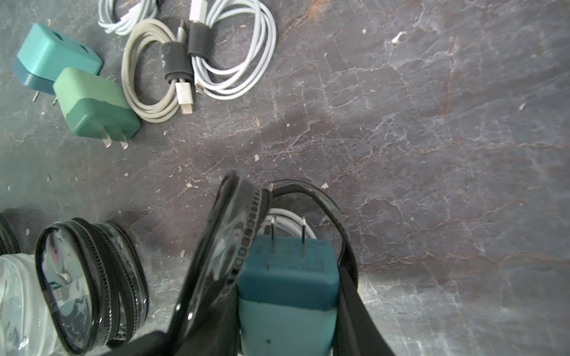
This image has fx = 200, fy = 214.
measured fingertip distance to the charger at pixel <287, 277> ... 0.9 inches
